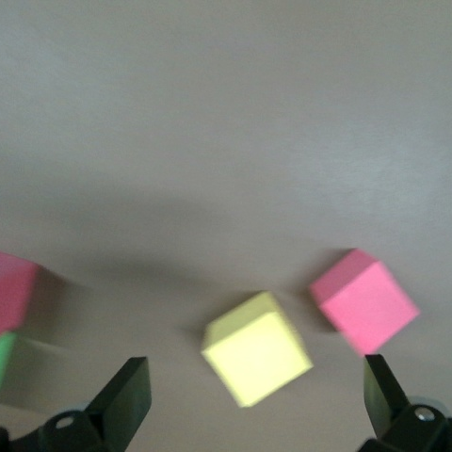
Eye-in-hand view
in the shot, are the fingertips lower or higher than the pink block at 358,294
Lower
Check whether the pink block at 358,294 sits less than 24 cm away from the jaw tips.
Yes
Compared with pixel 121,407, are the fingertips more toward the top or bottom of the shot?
Top
